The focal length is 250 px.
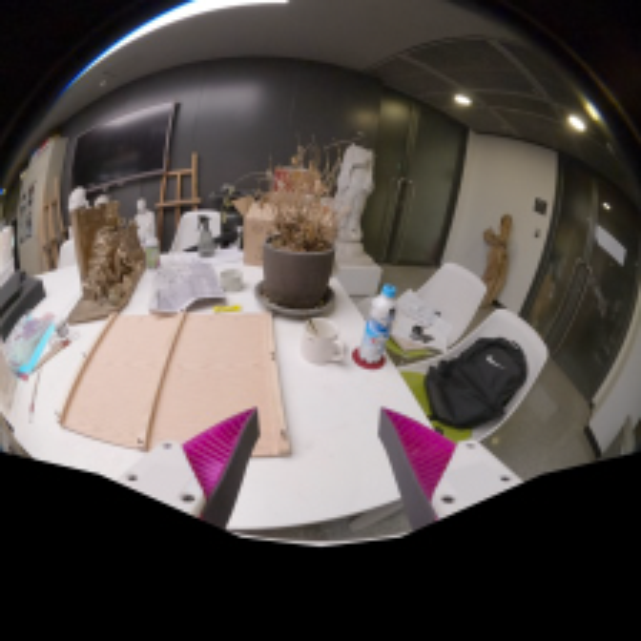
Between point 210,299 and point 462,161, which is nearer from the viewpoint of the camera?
point 210,299

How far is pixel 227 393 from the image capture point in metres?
0.489

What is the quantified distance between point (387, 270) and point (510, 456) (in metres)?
2.944

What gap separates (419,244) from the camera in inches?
143.59

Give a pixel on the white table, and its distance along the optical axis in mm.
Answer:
[316,402], 513 mm

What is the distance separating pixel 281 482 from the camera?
35.0 centimetres

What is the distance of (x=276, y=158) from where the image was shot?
2.221 m

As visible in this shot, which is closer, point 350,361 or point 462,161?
point 350,361

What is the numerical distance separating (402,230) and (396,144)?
1306 mm

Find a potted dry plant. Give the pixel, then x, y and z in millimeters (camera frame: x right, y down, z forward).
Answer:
(299,264), at (-64, -151, 679)

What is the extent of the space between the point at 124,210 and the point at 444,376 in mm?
3255

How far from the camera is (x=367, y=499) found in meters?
0.336

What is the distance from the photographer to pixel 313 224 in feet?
2.281

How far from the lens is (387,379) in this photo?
59.8 cm

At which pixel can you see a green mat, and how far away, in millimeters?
[453, 433], 811 millimeters

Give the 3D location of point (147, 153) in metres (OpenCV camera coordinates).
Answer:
(-1.792, -1.703, 1.594)

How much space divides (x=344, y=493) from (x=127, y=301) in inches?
35.36

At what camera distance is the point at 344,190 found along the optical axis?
2.235m

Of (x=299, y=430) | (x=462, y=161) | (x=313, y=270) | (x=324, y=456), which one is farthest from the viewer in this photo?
(x=462, y=161)

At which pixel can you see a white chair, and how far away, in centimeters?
(442, 301), 139.8 centimeters

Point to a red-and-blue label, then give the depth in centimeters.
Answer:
(379, 321), 56.2 centimeters

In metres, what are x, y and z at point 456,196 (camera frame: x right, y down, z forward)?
(2.192, -2.010, 3.279)
